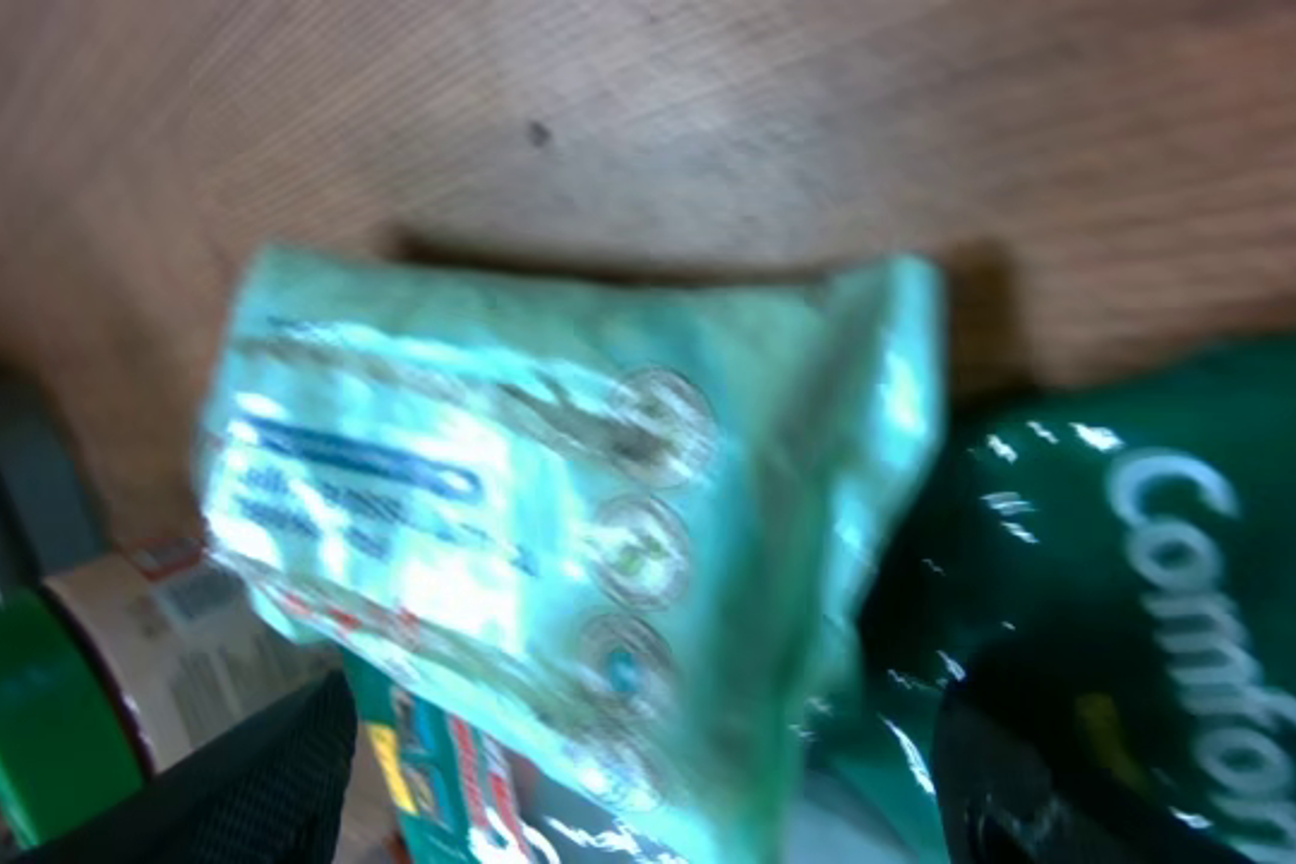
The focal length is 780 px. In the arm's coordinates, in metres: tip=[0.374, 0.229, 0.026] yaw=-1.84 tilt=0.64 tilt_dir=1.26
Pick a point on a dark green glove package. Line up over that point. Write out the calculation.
Dark green glove package: pixel (1179, 579)
Going straight down, the gripper lands at: (646, 709)
Gap right in the image ~ 0.049 m
Gap up in the image ~ 0.023 m
Image right, in the arm's axes = (cos(yaw), sin(yaw)) = (cos(-1.84), sin(-1.84)) = (-0.266, -0.964)
Image up, in the arm's axes = (-sin(yaw), cos(yaw)) = (0.964, -0.266)
Move = gap right * image right + gap up * image up = 0.049 * (-0.266, -0.964) + 0.023 * (0.964, -0.266) = (0.009, -0.053) m
Target = tip + move = (0.374, 0.229) + (0.009, -0.053) = (0.383, 0.176) m
Length of the move = sqrt(0.009**2 + (-0.053)**2) = 0.054 m
Lined up before the move (within 0.02 m)? 0.054 >= 0.02, so no
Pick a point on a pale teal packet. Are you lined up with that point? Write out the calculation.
Pale teal packet: pixel (531, 505)
Going straight down, the gripper lands at: (646, 709)
Gap right in the image ~ -0.021 m
Gap up in the image ~ 0.020 m
Image right, in the arm's axes = (cos(yaw), sin(yaw)) = (cos(-1.84), sin(-1.84)) = (-0.266, -0.964)
Image up, in the arm's axes = (-sin(yaw), cos(yaw)) = (0.964, -0.266)
Move = gap right * image right + gap up * image up = -0.021 * (-0.266, -0.964) + 0.020 * (0.964, -0.266) = (0.025, 0.015) m
Target = tip + move = (0.374, 0.229) + (0.025, 0.015) = (0.399, 0.244) m
Length of the move = sqrt(0.025**2 + 0.015**2) = 0.029 m
Lined up (within 0.02 m)? 0.029 >= 0.02, so no
